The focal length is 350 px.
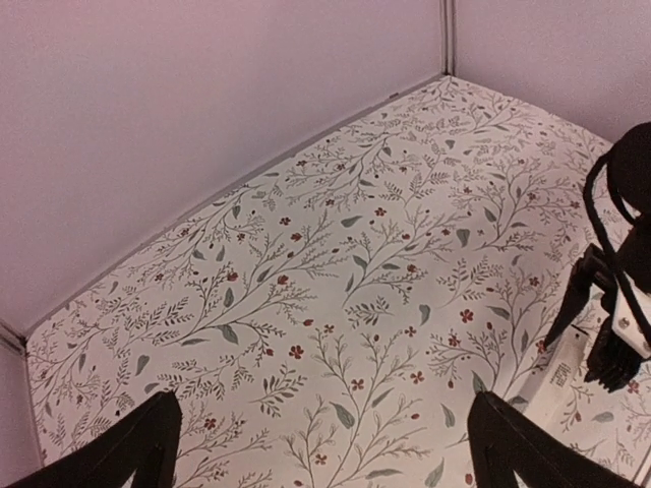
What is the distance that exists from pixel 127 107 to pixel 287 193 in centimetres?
29.1

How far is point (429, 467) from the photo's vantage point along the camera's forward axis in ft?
0.88

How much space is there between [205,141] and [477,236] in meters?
0.45

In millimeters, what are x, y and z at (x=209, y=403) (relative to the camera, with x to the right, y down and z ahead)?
(-127, 184, 346)

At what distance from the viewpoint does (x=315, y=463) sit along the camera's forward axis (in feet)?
0.95

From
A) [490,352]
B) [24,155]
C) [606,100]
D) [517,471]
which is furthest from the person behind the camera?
[606,100]

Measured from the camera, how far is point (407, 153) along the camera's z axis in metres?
0.58

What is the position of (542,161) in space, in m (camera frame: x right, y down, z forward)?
(0.387, -0.136, 0.517)

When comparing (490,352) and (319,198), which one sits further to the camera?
(319,198)

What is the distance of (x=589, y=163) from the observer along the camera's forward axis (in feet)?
1.63

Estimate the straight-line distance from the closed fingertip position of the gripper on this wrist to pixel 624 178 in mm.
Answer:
225

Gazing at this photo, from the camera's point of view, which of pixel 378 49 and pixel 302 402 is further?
pixel 378 49

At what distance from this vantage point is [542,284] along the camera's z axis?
0.37 m

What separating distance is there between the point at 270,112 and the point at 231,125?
7.7 cm

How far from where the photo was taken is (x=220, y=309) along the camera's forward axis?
1.411 feet

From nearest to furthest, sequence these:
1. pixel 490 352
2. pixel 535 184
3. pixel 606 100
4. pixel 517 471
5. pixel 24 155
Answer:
pixel 517 471
pixel 490 352
pixel 24 155
pixel 535 184
pixel 606 100

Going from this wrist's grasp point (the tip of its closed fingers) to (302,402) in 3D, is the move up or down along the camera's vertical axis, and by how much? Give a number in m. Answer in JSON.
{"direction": "down", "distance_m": 0.118}

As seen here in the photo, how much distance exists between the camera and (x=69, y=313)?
467 millimetres

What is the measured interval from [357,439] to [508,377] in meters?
0.17

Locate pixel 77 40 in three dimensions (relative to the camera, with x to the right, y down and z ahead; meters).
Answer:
(-0.333, -0.270, 0.337)

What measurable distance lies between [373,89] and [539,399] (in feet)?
2.19

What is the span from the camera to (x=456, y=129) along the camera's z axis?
0.61 meters

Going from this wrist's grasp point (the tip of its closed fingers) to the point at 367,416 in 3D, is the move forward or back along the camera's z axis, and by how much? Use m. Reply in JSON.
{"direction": "forward", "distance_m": 0.221}

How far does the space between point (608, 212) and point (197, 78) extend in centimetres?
68.0

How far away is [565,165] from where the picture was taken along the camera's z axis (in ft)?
1.65

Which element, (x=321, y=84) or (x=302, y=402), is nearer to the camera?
(x=302, y=402)

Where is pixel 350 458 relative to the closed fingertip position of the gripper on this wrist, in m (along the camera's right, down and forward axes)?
(0.026, 0.157, 0.194)
